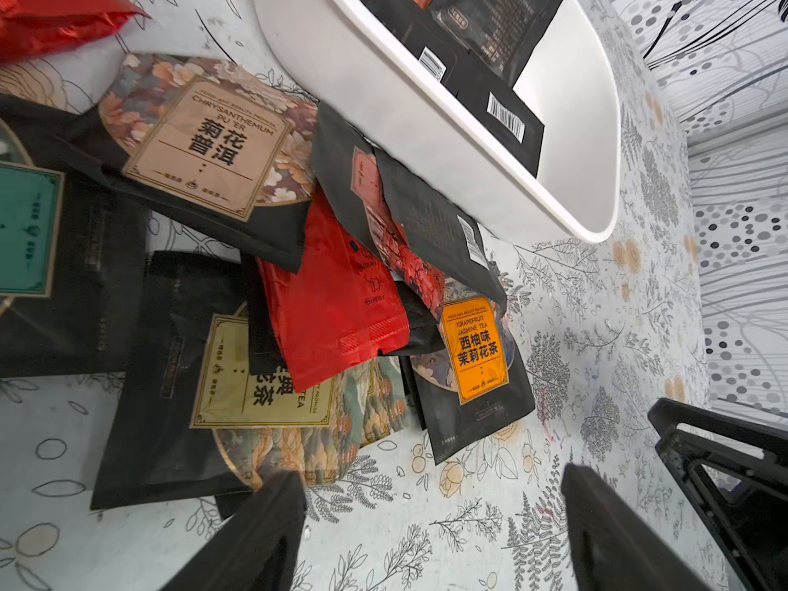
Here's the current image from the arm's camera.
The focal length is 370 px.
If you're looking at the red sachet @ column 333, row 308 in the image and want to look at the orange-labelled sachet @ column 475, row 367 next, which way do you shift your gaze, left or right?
right

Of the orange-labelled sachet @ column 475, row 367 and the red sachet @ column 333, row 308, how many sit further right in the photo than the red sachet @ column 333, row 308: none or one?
one

